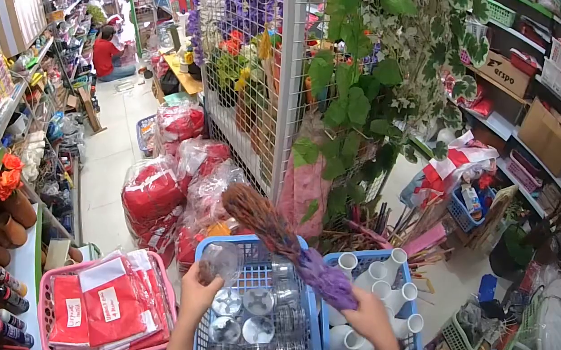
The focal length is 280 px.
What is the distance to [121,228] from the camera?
6.291 ft

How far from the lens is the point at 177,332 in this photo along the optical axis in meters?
0.393

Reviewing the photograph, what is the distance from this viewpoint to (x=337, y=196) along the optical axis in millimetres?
951

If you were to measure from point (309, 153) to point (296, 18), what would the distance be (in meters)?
0.367

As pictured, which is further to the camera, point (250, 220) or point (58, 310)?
point (58, 310)

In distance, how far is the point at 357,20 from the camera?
0.598m

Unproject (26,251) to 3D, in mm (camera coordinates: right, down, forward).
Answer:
(-1142, 401, 833)

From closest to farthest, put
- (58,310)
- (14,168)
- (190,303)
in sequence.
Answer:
1. (190,303)
2. (58,310)
3. (14,168)

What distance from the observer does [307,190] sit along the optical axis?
872 millimetres

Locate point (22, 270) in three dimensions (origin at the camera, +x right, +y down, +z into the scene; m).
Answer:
(-1.113, 0.479, 0.768)

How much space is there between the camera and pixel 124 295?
24.86 inches

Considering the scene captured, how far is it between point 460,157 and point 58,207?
2.809m

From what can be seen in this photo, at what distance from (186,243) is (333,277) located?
992 mm

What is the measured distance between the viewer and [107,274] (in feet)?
2.133

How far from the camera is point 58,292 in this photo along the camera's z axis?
0.604 m

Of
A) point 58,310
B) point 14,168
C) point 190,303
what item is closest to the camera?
point 190,303

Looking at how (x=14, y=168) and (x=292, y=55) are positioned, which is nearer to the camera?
(x=292, y=55)

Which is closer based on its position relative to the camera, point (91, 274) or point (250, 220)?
point (250, 220)

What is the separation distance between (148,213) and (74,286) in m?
0.782

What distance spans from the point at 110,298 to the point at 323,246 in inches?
32.80

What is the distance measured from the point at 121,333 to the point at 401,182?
2.105 meters

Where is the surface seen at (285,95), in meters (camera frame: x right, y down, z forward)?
(0.018, -0.208, 0.712)

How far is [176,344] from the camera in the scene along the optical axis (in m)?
0.385
